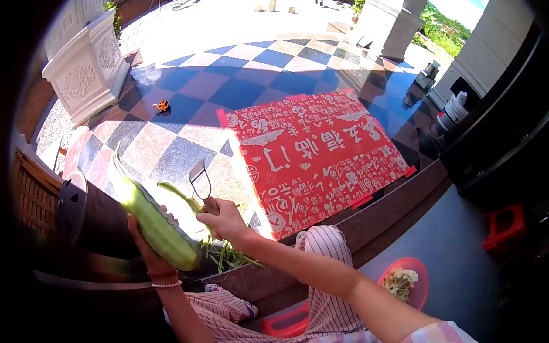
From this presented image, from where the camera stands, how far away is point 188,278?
62.4cm

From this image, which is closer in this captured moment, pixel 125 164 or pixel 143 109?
pixel 125 164

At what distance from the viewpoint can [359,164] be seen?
1014 millimetres

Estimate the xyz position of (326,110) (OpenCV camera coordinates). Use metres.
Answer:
(0.352, -0.424, 1.205)

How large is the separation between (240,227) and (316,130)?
93.6 cm

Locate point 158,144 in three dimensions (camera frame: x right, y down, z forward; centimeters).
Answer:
(-69.9, -15.7, 95.3)

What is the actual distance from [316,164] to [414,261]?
727mm

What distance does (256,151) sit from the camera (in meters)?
0.989

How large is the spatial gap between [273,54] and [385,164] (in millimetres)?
1425

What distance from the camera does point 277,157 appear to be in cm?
97.7

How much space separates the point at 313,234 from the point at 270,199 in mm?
509

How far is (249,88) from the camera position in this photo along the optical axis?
1237mm

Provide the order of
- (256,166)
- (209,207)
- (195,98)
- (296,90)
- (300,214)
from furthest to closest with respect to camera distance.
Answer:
(296,90), (195,98), (256,166), (300,214), (209,207)

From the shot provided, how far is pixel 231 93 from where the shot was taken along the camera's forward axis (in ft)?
3.911

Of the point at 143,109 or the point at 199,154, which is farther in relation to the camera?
the point at 143,109

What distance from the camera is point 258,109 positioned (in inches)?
44.82

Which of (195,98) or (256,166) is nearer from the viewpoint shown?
(256,166)

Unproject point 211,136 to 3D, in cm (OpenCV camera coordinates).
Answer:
(-36.2, -19.6, 101.3)

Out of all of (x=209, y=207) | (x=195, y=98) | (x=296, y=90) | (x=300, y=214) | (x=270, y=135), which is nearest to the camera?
(x=209, y=207)

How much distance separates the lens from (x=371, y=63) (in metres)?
1.960

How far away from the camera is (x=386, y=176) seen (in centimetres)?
99.8

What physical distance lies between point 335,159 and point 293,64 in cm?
100.2

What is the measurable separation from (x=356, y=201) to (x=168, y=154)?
3.434 ft
